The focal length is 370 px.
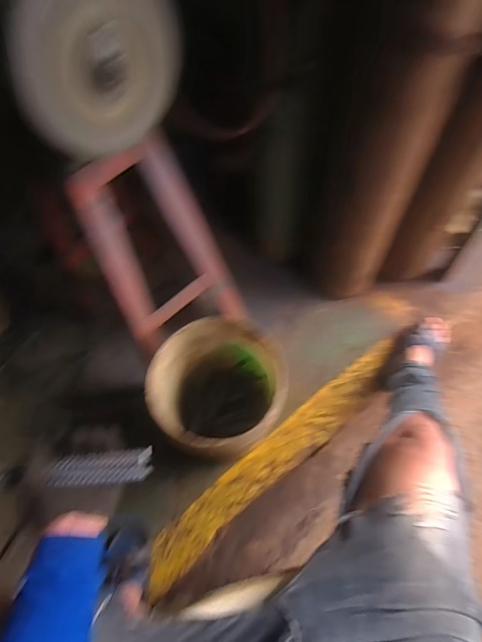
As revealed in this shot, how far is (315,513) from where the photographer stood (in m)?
1.029

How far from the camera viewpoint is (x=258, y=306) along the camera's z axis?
1245mm

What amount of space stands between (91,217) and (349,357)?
0.839 m

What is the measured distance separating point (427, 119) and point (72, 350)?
1.211 m

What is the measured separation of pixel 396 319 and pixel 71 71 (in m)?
1.047

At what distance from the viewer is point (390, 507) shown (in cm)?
55.8

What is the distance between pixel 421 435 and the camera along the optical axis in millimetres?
677

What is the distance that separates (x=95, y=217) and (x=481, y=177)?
37.65 inches

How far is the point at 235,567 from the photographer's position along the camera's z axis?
95.9cm

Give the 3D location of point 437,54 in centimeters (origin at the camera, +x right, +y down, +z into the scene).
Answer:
(35.4, -48.0, 66.5)

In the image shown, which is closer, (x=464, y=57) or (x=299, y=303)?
(x=464, y=57)

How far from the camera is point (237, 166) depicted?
1.259 metres

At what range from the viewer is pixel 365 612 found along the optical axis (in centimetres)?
45.0

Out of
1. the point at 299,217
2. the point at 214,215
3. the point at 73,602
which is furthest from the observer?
the point at 214,215

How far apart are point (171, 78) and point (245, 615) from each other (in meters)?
0.735

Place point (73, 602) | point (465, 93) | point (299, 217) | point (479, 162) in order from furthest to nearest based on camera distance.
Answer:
point (299, 217), point (479, 162), point (465, 93), point (73, 602)

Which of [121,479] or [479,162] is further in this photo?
[479,162]

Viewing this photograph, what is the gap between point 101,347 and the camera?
117.3cm

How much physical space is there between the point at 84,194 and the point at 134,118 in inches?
6.31

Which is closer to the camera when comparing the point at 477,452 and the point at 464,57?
the point at 464,57

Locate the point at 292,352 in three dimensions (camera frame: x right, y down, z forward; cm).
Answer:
(15.8, 9.6, 114.5)

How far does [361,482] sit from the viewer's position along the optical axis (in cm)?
65.2

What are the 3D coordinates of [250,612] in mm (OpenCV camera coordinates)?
(12, 369, 467)
